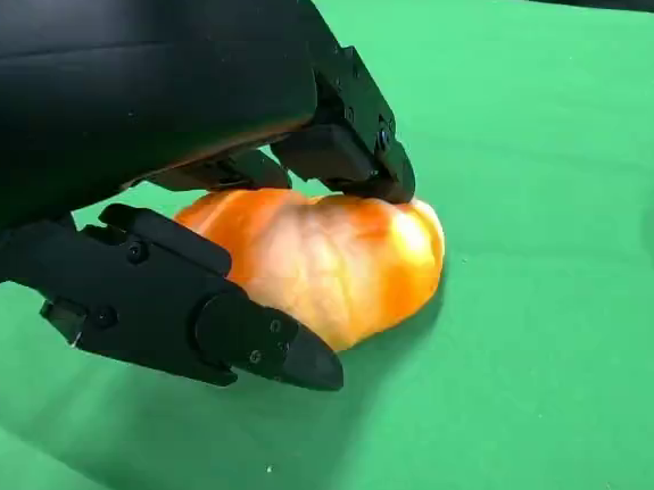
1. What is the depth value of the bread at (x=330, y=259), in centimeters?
14.0 centimeters
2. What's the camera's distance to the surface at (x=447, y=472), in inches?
5.1 inches
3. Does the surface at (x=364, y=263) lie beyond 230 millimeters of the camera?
nope
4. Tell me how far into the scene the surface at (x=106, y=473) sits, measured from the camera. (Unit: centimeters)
13.7 centimeters
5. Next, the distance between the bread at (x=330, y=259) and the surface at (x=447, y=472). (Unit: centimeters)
7.1 centimeters
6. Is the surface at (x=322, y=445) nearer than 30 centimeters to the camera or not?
yep
